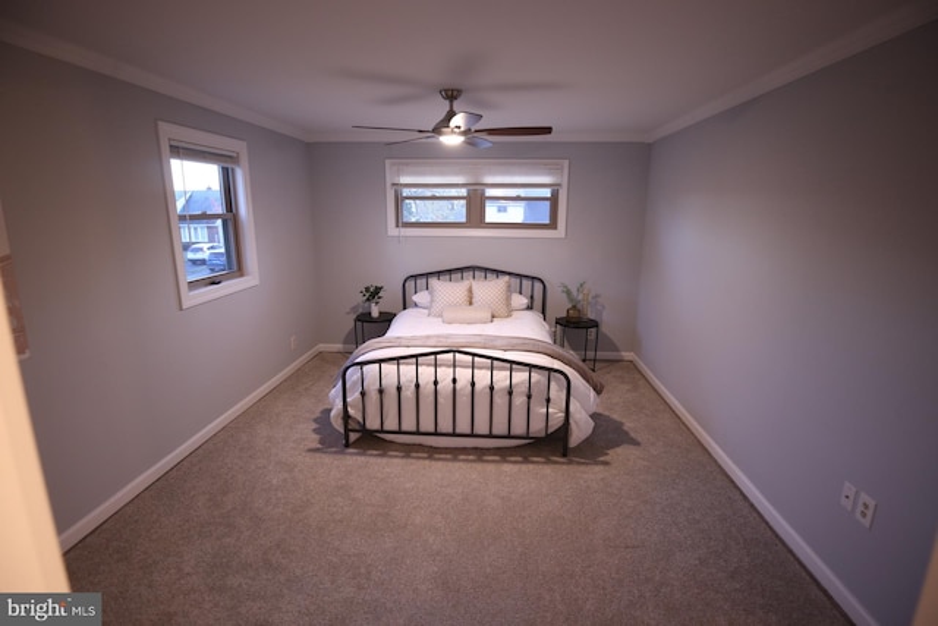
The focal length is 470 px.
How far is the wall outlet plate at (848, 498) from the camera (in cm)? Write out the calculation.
Edge pixels: (850, 483), (845, 509)
True size ≈ 11.2 cm
Size in the image = √((850 − 845)² + (509 − 483)²) = 26 px
Depth = focal length × true size ÷ size in the image = 470 × 11.2 ÷ 26 = 202.5 cm
